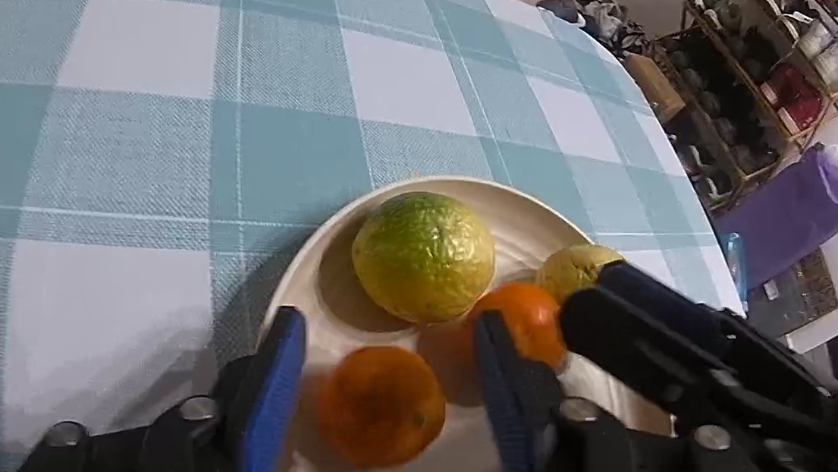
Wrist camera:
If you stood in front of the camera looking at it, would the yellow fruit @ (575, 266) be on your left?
Yes
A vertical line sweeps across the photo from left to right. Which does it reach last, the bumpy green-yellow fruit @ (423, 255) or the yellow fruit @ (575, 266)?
The yellow fruit
